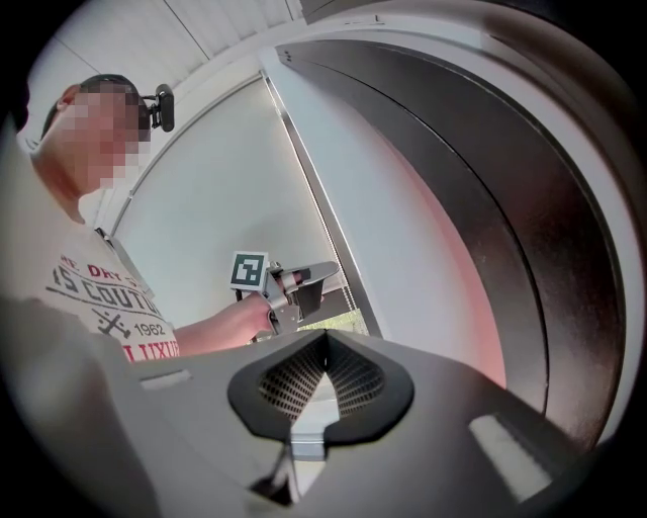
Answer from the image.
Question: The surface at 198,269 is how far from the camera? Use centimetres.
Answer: 49.0 centimetres

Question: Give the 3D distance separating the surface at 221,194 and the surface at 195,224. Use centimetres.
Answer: 17.7 centimetres

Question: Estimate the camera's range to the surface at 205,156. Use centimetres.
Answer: 58.2 centimetres

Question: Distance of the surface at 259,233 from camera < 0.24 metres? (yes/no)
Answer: no

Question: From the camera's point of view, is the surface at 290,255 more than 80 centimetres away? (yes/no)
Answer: no

